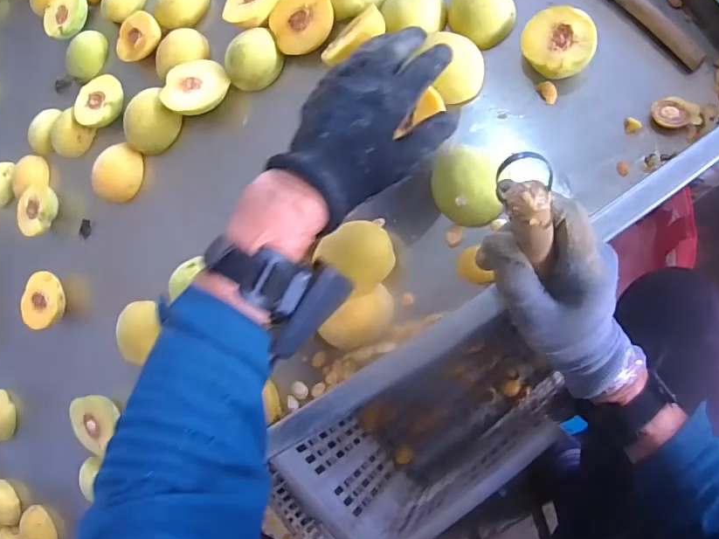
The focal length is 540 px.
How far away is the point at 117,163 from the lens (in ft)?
1.708

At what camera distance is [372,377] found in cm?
40.0

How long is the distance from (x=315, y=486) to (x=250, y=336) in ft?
1.167

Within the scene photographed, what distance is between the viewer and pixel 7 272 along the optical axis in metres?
0.612

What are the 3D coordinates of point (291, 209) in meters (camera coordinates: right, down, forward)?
(-0.042, -0.036, 0.325)

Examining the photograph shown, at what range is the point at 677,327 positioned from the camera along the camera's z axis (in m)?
0.377

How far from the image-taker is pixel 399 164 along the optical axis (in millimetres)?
352

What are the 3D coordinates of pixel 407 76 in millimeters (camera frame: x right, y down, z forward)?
(31, -129, 342)

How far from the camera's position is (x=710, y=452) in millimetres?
293

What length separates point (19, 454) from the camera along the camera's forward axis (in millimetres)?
592

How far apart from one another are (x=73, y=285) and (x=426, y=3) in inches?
18.86

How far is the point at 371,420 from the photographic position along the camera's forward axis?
32.95 inches

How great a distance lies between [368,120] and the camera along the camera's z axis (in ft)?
1.081

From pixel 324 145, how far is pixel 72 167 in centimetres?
41.8

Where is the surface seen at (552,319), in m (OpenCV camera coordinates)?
(0.114, 0.029, 0.305)
